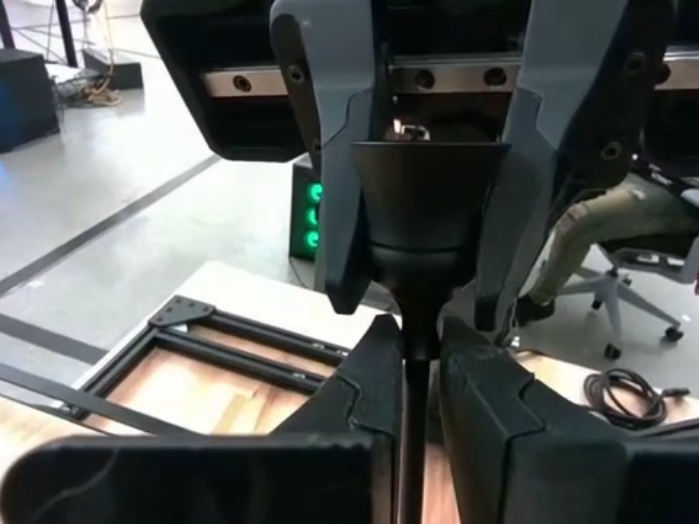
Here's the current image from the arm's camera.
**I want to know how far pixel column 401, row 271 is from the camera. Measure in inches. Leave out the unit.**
3.5

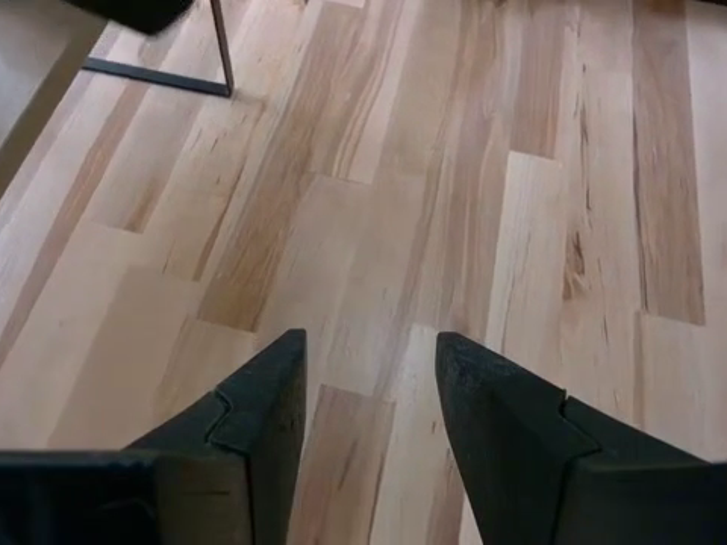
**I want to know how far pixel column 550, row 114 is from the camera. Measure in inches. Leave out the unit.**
14.8

